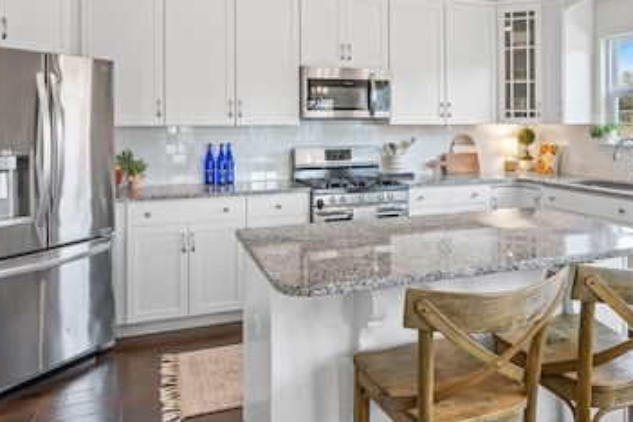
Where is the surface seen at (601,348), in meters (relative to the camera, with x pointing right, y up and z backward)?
(0.96, -0.46, -1.91)

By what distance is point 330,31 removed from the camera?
451 cm

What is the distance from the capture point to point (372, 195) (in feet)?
14.4

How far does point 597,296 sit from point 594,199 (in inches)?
105

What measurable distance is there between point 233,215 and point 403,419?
2.66 metres

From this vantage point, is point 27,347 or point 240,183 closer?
point 27,347

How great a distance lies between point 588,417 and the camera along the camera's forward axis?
66.3 inches

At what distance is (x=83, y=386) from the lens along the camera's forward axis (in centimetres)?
327

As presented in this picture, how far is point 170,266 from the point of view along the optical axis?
4002mm

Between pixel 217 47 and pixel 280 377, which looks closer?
pixel 280 377

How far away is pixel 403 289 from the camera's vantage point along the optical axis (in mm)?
2009

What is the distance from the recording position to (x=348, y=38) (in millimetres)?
4571

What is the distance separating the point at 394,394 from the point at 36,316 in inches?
93.2

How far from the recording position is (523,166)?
5373 mm

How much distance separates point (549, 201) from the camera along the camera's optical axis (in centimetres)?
450

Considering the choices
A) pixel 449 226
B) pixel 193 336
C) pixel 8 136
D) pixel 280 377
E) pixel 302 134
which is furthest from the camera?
pixel 302 134

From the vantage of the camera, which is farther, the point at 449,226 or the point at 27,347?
the point at 27,347

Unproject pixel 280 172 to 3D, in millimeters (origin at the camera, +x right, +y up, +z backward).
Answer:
(-294, 335, -4816)

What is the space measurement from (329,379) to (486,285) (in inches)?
26.8

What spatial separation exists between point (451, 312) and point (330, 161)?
138 inches

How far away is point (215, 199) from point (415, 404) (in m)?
2.66

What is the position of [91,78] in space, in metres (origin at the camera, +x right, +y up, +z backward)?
(-1.33, 0.79, -3.42)

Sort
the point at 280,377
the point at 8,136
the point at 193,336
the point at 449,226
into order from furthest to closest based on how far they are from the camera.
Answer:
the point at 193,336 > the point at 8,136 > the point at 449,226 > the point at 280,377
